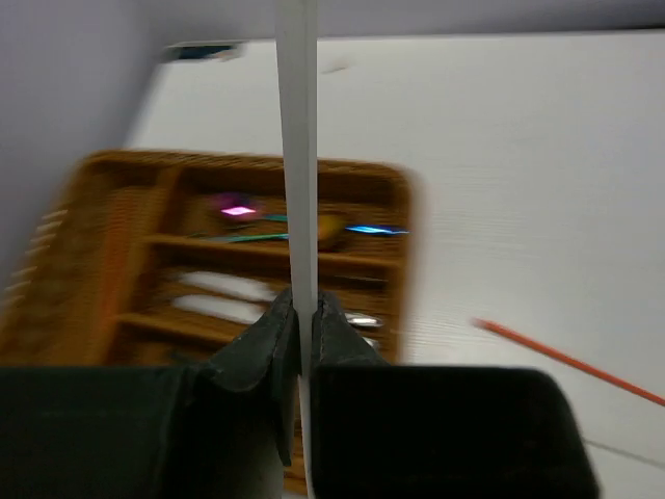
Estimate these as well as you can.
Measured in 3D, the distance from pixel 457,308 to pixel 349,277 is eleven centimetres.
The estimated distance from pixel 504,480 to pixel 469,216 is forty-three centimetres.
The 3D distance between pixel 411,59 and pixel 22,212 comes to fifty-one centimetres.
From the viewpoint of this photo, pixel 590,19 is fifty centimetres away.
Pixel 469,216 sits forty-three centimetres from the camera.
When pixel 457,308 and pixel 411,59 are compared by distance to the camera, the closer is pixel 457,308.
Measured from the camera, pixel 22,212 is forty-five centimetres away.
